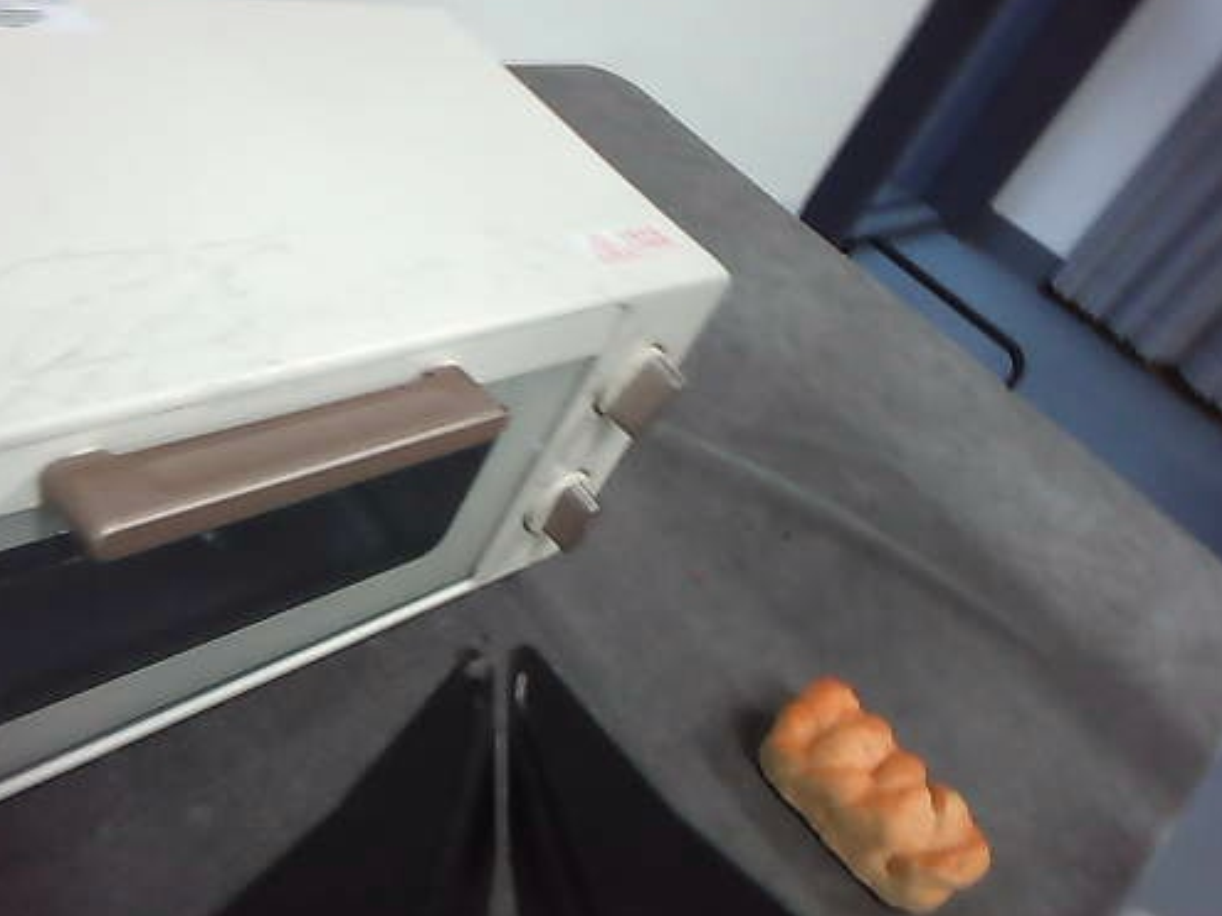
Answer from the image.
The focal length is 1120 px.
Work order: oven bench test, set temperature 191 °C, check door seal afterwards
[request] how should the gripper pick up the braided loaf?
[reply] Grip it gently across its narrow sides so it doesn't get squashed.
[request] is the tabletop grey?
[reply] Yes, the tabletop is grey.
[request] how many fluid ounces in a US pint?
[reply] 16 fluid ounces
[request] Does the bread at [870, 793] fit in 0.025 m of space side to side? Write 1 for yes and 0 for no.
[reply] 0
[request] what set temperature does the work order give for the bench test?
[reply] The set temperature is 191 °C.
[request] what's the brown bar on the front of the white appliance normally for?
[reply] It's a handle for pulling the door open.
